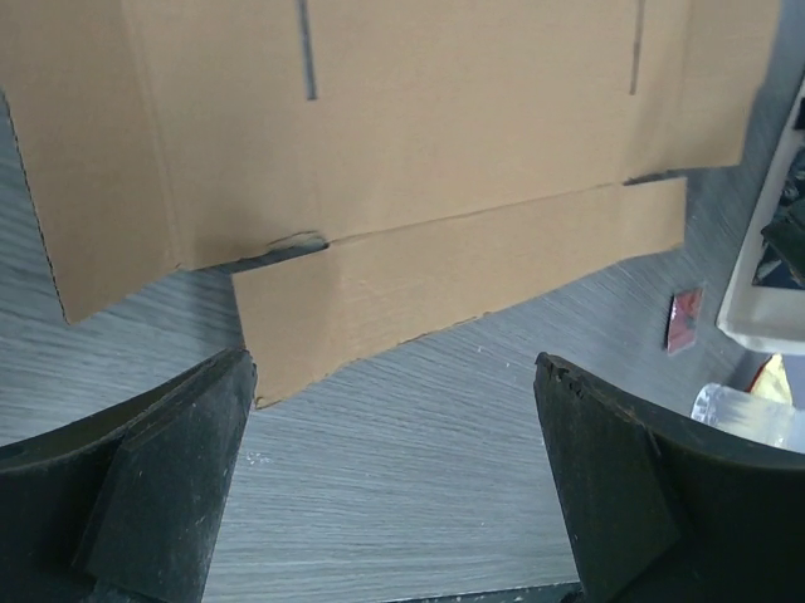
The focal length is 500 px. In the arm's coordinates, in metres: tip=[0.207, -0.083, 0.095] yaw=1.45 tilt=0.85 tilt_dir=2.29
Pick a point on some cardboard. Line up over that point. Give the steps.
Cardboard: at (196, 132)
Spot straight below the gripper: (282, 307)
Gap right in the image ≈ -0.024 m
Gap up in the image ≈ 0.069 m
Image right, in the arm's axes = (cos(yaw), sin(yaw)) = (cos(1.45), sin(1.45)) = (0.121, 0.993)
Image up, in the arm's axes = (-sin(yaw), cos(yaw)) = (-0.993, 0.121)
Move = gap right × image right + gap up × image up = -0.024 × (0.121, 0.993) + 0.069 × (-0.993, 0.121) = (-0.071, -0.015) m
New position = tip + move = (0.207, -0.083) + (-0.071, -0.015) = (0.136, -0.098) m
Length of the move = √((-0.071)² + (-0.015)²) = 0.073 m
Lined up before the move (within 0.02 m)? 0.073 ≥ 0.02, so no
